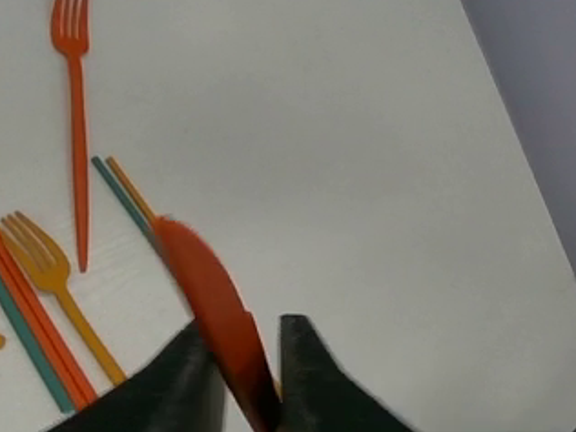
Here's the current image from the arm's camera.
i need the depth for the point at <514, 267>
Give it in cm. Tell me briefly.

Depth: 63.8 cm.

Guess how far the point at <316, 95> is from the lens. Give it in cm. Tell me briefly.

Looks like 54.1 cm.

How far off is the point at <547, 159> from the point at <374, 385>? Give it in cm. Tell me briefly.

My estimate is 34.3 cm.

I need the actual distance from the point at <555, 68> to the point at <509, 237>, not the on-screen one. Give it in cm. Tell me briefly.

roughly 17.7 cm

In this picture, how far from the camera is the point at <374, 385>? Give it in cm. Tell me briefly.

Approximately 51.0 cm.

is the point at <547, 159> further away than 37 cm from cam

yes

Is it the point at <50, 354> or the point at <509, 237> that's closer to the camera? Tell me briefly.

The point at <50, 354>, by the look of it.

